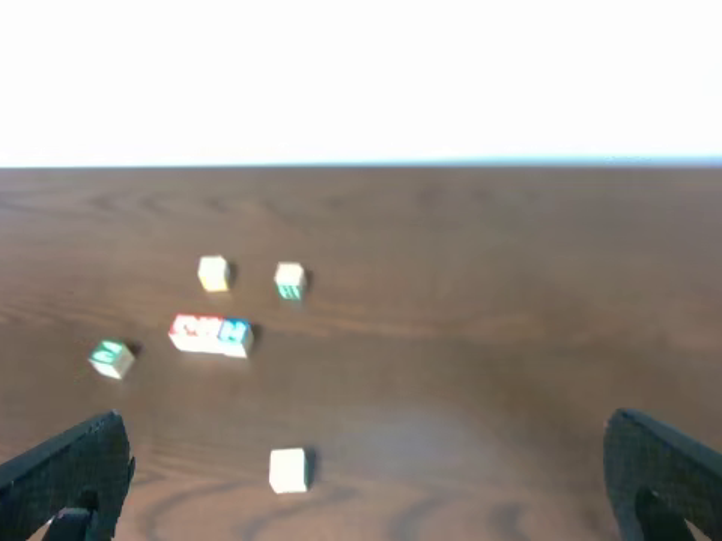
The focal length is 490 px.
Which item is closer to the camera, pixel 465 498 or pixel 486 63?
pixel 465 498

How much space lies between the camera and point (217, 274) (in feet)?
2.060

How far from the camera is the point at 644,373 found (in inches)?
20.42

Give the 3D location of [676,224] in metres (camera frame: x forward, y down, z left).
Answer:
(0.660, -0.062, -0.428)

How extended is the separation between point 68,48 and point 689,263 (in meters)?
0.956

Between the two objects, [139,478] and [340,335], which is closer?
[139,478]

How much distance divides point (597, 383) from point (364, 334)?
0.258 m

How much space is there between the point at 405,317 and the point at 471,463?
0.185 meters

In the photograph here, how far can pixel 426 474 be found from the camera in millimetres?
467

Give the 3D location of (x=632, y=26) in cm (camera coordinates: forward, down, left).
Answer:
(64.4, -32.5, -36.1)

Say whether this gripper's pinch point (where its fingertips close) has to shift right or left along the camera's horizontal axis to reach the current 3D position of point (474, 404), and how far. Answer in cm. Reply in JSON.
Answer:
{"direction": "right", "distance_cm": 11.9}

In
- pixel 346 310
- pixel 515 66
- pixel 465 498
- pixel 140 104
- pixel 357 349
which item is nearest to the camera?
pixel 465 498

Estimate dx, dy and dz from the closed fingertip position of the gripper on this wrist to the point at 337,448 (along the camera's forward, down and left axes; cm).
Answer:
(39.6, 14.5, 2.3)

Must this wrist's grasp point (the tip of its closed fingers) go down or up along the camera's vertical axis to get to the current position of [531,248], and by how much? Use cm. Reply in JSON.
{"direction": "up", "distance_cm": 6.4}

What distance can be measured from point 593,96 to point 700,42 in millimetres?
139

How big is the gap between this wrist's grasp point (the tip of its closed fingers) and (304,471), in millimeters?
395

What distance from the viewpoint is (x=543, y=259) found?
0.638 m

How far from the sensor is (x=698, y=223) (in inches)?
25.94

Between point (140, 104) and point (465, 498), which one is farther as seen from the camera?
point (140, 104)

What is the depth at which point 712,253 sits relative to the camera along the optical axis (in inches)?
24.43

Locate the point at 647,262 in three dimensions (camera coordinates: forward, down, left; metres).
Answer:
(0.620, -0.011, -0.364)

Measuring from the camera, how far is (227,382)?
55.2 cm

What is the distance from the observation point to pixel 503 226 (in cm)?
68.5

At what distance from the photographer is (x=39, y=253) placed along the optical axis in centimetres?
72.5

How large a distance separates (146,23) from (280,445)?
0.640 meters

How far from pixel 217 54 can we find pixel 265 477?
60.9cm

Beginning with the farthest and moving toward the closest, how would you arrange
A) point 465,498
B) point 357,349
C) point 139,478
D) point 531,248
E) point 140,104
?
point 140,104 > point 531,248 > point 357,349 > point 139,478 > point 465,498
